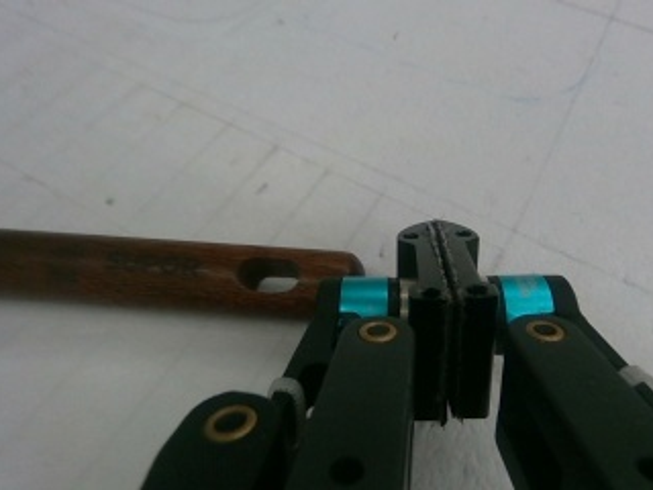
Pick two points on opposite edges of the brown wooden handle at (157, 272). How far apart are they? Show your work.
Actual size ≈ 1.7 cm
Opposite edges: (155, 307), (159, 240)
Size in pixels = √((159 − 155)² + (307 − 240)²) = 67 px
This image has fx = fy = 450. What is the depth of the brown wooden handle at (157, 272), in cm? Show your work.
Depth = focal length × actual size ÷ size in pixels = 450 × 1.7 ÷ 67 = 11.4 cm
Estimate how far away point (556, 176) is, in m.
0.143
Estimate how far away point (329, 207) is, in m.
0.133
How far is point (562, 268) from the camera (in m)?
0.126
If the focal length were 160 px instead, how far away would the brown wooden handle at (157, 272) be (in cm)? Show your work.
Depth = focal length × actual size ÷ size in pixels = 160 × 1.7 ÷ 67 = 4.1 cm
